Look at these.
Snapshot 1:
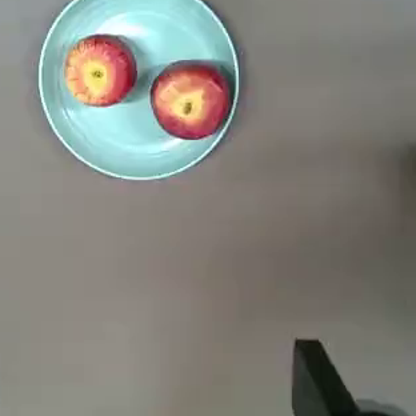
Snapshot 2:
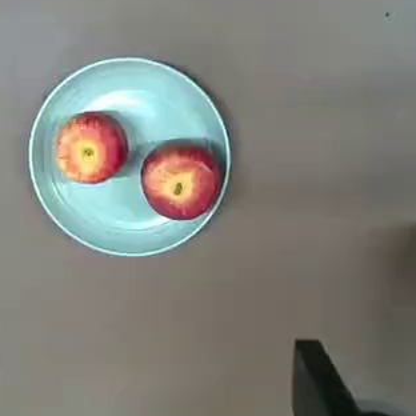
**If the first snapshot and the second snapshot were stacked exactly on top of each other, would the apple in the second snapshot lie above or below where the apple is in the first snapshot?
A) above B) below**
B)

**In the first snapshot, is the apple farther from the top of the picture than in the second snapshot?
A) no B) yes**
A)

